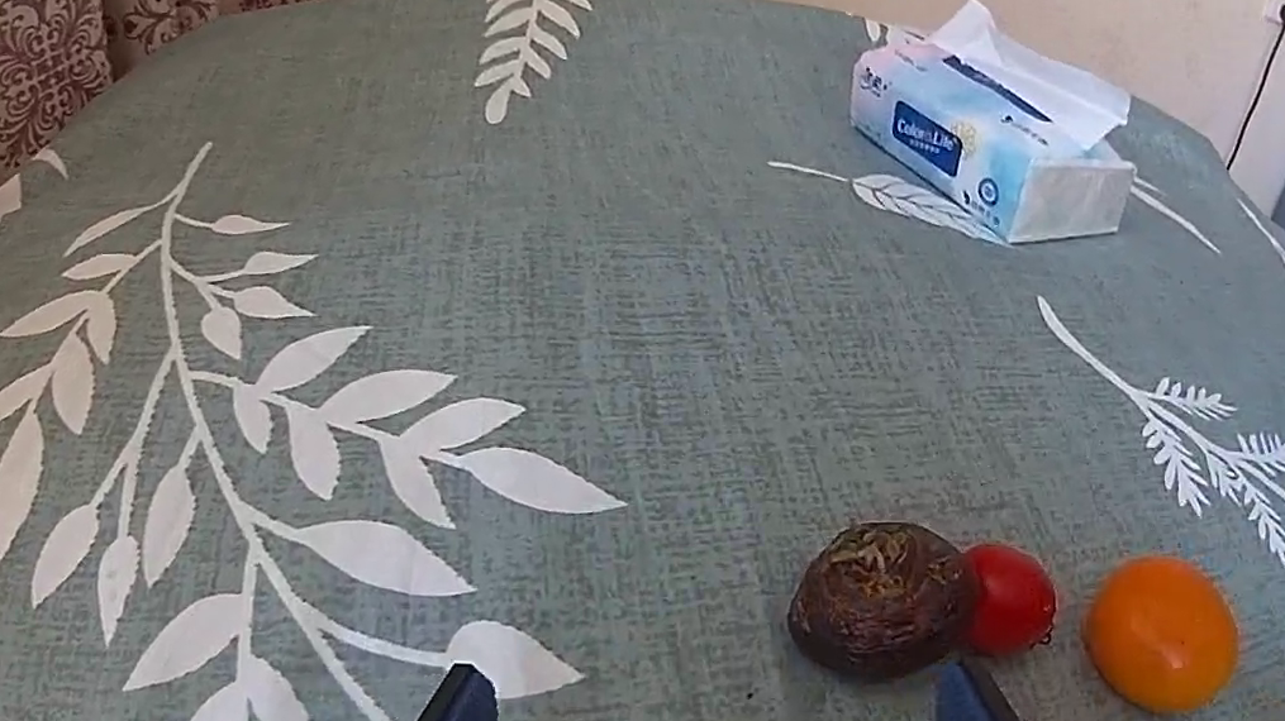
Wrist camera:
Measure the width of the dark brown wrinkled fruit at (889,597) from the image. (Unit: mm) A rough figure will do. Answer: Around 37 millimeters, I'd say.
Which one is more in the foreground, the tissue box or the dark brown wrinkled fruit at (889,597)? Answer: The dark brown wrinkled fruit, it seems.
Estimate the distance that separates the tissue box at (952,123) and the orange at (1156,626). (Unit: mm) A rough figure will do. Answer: Roughly 249 millimeters.
